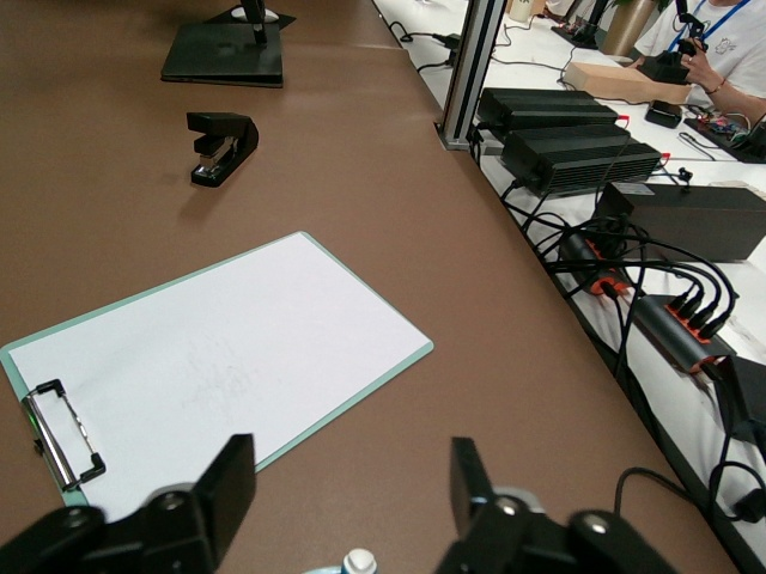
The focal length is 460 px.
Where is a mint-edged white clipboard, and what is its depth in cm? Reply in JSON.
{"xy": [217, 360], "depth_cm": 40.4}
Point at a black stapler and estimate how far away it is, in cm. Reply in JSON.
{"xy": [218, 146], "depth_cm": 58.8}
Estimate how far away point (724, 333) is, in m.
0.551
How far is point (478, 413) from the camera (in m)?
0.408
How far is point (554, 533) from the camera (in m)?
0.108
